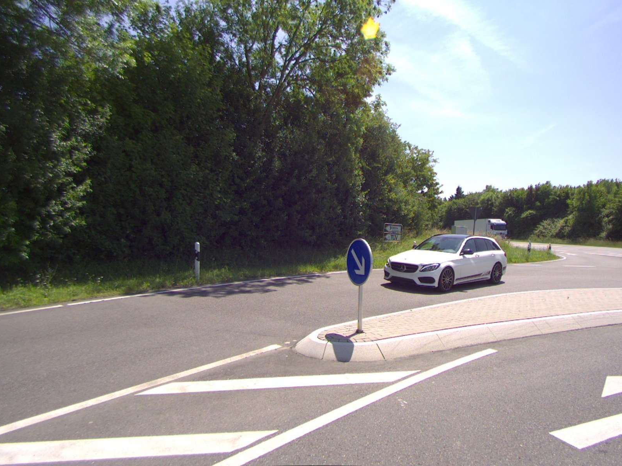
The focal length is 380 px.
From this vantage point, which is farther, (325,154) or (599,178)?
(599,178)

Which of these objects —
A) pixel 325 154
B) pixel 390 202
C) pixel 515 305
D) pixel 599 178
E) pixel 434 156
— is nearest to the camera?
pixel 515 305

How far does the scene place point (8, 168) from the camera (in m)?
8.96

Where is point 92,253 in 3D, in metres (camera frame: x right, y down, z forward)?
(-6.45, 0.59, 11.45)

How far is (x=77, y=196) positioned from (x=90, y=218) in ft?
2.53

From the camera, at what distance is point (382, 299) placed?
8353 mm

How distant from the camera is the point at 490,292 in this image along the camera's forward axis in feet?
28.1

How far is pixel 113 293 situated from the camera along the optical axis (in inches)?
317

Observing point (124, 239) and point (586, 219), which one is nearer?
point (124, 239)

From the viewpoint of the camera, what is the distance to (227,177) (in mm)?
14578

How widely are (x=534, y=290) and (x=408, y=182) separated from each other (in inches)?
770

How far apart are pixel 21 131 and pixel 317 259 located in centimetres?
1037

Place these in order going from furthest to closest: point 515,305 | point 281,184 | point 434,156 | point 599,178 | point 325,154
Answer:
point 599,178 → point 434,156 → point 325,154 → point 281,184 → point 515,305

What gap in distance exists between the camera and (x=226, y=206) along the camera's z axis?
46.4 feet

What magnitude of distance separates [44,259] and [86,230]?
123cm

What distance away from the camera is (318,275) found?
11.6 metres

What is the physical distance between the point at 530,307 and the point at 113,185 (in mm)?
11257

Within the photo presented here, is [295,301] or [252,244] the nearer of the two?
[295,301]

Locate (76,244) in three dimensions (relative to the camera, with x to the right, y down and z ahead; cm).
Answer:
(-667, 32, 1100)

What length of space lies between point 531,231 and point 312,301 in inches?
3102

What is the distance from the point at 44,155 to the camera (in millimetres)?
10035

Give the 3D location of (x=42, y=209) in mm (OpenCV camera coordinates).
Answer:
(-6636, -547, 9595)

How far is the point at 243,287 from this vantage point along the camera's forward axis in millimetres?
9142
